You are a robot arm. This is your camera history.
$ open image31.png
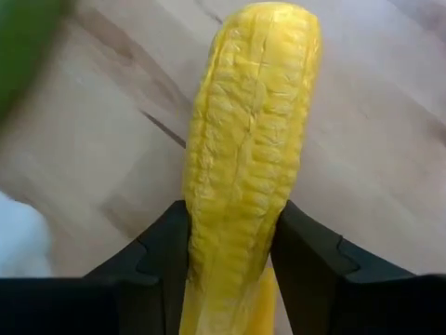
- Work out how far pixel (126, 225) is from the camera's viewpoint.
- about 12.5 centimetres
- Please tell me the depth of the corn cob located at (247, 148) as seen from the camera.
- about 9.1 centimetres
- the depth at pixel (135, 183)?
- about 12.7 centimetres
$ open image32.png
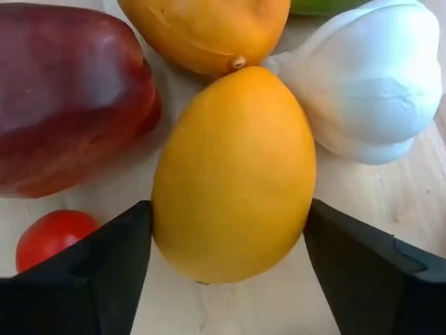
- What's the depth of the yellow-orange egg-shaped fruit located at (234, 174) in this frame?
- about 8.9 centimetres
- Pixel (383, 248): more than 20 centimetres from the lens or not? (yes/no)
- no
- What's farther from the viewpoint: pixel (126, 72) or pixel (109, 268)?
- pixel (126, 72)
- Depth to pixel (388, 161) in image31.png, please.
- about 14.0 centimetres
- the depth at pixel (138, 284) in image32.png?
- about 8.7 centimetres
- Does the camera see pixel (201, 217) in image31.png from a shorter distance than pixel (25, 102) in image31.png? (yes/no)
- yes
